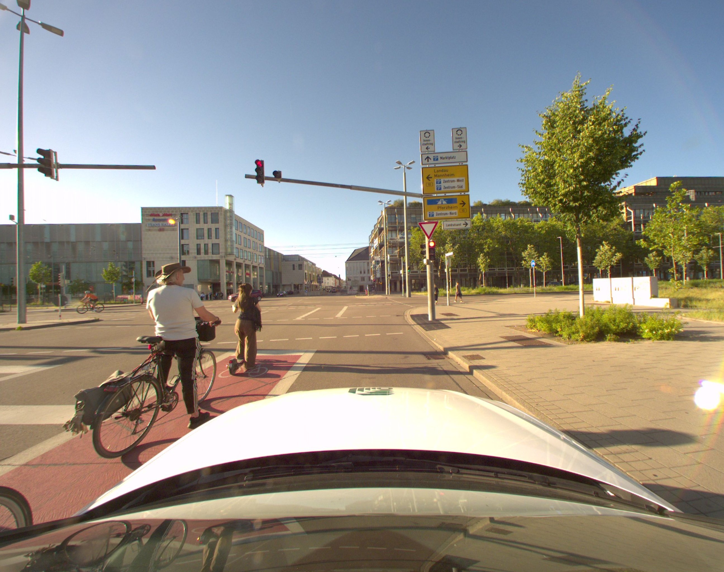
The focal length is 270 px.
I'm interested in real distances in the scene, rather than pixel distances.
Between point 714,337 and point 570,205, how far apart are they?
13.1ft

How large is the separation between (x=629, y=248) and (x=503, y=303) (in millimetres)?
69706

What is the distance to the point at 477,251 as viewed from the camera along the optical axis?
198 feet

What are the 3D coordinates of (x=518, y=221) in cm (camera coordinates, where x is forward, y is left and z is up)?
(5930, -3316, 1370)

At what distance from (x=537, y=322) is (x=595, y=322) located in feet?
4.15

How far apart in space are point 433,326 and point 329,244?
26245 millimetres

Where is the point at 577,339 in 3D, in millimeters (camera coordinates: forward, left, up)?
(6256, -4853, -1257)

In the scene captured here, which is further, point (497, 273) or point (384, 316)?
point (497, 273)

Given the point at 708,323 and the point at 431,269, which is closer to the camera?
the point at 708,323

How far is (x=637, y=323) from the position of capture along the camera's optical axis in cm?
626

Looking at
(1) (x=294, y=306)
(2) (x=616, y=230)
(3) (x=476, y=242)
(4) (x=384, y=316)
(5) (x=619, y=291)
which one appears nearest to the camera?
(4) (x=384, y=316)

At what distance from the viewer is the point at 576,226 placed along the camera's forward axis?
288 inches

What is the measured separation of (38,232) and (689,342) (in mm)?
94905

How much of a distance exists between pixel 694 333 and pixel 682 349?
201 cm

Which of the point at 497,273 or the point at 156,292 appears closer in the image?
the point at 156,292

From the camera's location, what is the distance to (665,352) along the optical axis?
4.92 metres

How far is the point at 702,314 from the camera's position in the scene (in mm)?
8002

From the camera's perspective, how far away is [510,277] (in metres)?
70.5

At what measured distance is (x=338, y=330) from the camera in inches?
363

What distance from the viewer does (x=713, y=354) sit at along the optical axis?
181 inches

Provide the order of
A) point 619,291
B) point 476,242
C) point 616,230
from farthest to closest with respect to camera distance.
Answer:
point 616,230
point 476,242
point 619,291

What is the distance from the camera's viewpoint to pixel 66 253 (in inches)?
2325

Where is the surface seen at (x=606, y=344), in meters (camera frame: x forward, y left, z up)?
(5.67, -5.01, -1.25)
